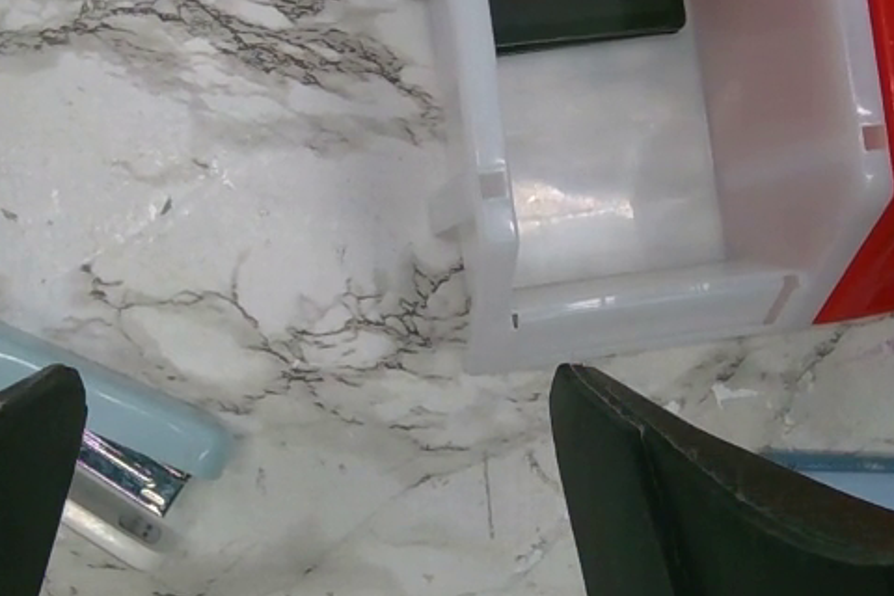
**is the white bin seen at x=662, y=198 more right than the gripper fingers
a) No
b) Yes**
b) Yes

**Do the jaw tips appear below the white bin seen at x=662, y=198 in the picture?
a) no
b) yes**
b) yes

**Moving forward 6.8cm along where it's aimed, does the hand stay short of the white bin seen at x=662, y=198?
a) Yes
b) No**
a) Yes

